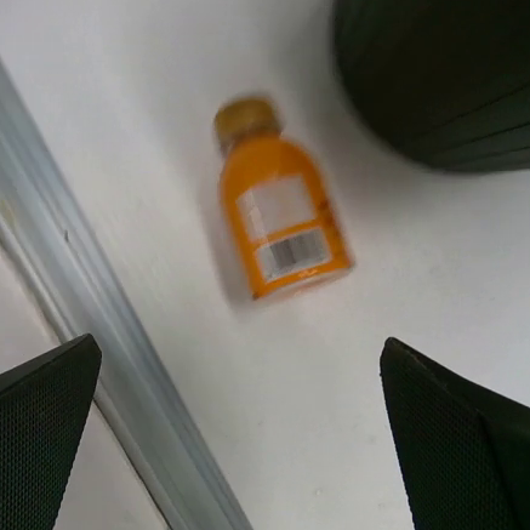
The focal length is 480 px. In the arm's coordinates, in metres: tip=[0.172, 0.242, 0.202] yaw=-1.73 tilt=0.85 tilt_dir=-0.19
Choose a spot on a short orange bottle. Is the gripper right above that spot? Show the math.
Short orange bottle: at (288, 238)
Going straight down, the gripper lands at: (241, 308)
Offset right in the picture ≈ 0.026 m
Offset up in the picture ≈ 0.043 m
Picture right, in the arm's axes = (cos(yaw), sin(yaw)) = (cos(-1.73), sin(-1.73)) = (-0.159, -0.987)
Picture up, in the arm's axes = (-sin(yaw), cos(yaw)) = (0.987, -0.159)
Move = offset right * picture right + offset up * picture up = 0.026 * (-0.159, -0.987) + 0.043 * (0.987, -0.159) = (0.038, -0.032) m
New position = tip + move = (0.172, 0.242) + (0.038, -0.032) = (0.210, 0.210) m
Length of the move = sqrt(0.038^2 + (-0.032)^2) = 0.050 m
Lined up (within 0.02 m)? 0.050 >= 0.02, so no
